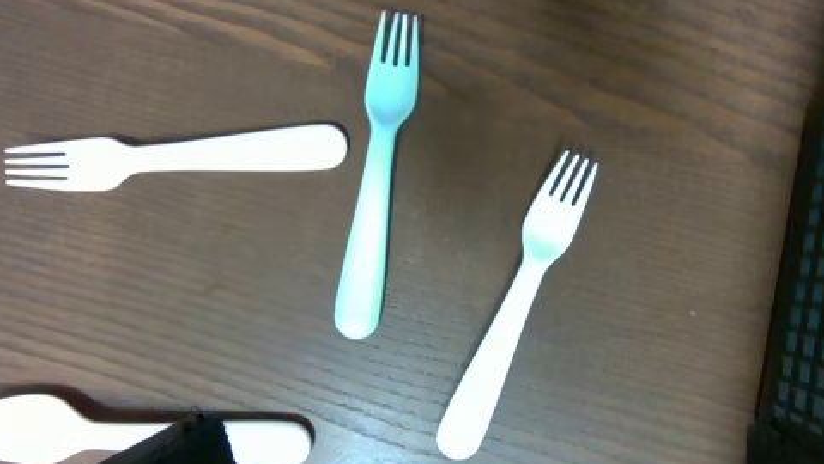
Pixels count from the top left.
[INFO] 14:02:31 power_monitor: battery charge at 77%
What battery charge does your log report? 77%
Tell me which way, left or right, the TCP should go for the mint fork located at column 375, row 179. left
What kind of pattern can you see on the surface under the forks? The surface has a brown wood-grain pattern.
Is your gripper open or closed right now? My gripper is open, with its dark fingers spread apart.
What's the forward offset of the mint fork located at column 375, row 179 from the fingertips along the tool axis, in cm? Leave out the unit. 19.4
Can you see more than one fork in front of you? Yes, I can see more than one fork.
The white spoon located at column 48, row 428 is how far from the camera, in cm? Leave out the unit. 26.6
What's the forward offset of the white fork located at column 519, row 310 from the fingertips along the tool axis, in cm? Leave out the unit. 16.8
